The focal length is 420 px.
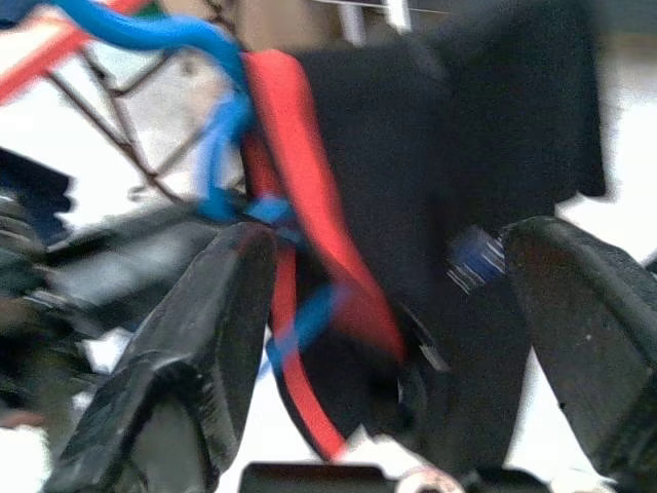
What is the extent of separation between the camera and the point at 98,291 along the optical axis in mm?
113

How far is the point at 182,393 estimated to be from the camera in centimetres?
5.8

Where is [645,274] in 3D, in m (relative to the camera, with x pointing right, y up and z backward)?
(0.054, -0.006, -0.070)

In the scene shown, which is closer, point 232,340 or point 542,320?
point 232,340

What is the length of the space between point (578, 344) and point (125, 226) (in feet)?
0.407

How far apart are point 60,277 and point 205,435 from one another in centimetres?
7.3

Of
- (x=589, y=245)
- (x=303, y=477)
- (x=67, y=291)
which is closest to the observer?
(x=303, y=477)

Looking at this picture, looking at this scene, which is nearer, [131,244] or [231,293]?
[231,293]

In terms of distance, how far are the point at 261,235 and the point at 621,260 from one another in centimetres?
6.8

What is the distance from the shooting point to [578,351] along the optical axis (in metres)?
0.074

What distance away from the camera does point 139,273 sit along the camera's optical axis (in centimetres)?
12.0

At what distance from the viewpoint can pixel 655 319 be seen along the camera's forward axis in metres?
0.060

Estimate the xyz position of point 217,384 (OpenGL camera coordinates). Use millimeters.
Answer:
(-16, -21, -61)

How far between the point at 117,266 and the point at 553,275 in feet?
0.364

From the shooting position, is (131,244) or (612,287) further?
(131,244)

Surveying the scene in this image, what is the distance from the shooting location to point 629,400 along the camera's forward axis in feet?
0.203

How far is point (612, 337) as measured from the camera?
0.064 metres

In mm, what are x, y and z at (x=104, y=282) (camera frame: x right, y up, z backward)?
(-62, -12, -114)

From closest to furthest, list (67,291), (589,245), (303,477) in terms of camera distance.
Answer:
1. (303,477)
2. (589,245)
3. (67,291)

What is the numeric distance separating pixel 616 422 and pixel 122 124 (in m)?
0.969

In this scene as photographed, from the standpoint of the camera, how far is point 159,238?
0.426ft

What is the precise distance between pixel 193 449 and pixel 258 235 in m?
0.041

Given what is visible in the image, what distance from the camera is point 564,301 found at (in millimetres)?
78
